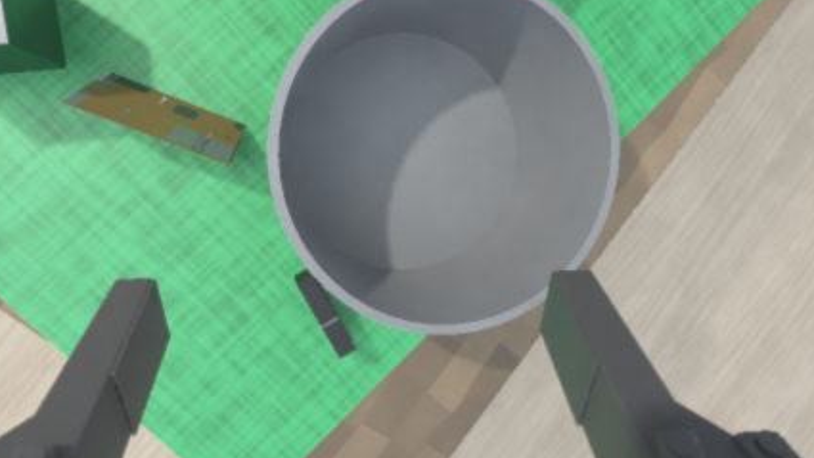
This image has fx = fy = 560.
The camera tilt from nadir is 17°.
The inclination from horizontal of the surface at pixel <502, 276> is 86°.
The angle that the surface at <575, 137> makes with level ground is 87°.
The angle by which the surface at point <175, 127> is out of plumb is 23°.
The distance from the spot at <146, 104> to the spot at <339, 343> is 18.1 centimeters.
